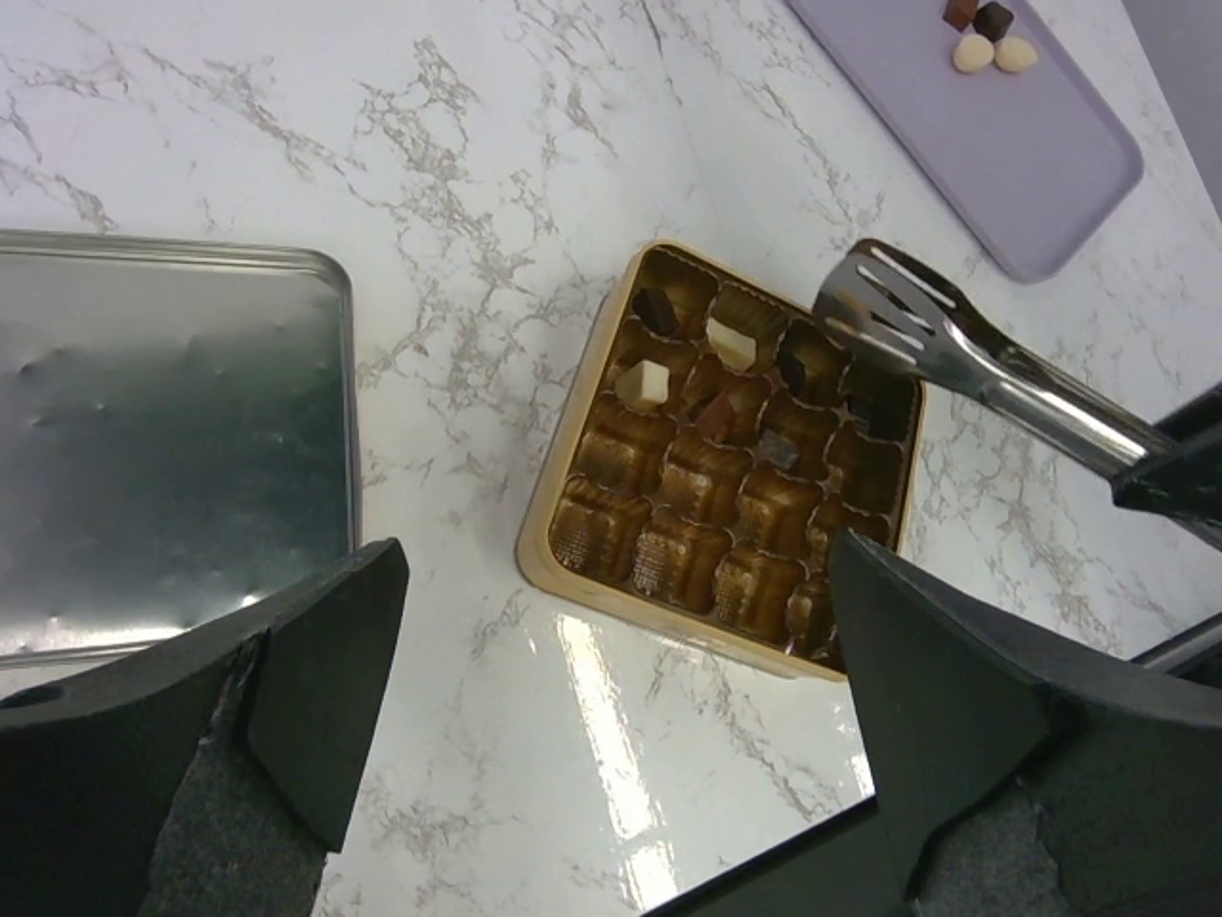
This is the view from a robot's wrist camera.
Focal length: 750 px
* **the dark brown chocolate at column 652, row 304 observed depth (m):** 0.391
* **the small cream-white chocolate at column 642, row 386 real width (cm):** 2.6
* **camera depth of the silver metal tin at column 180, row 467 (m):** 0.329
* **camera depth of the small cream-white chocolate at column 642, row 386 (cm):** 37.1
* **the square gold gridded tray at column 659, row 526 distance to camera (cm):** 37.5
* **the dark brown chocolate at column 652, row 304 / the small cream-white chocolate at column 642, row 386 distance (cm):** 5.0
